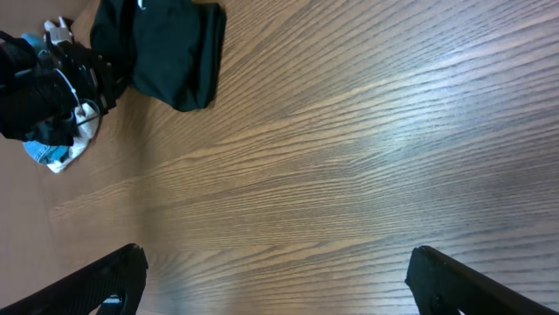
- How do I get my jaws over to the black fabric near column 160, row 42? Need all three directions. Use m.
- Shift 0.179m to the left, 0.051m up and 0.386m forward.
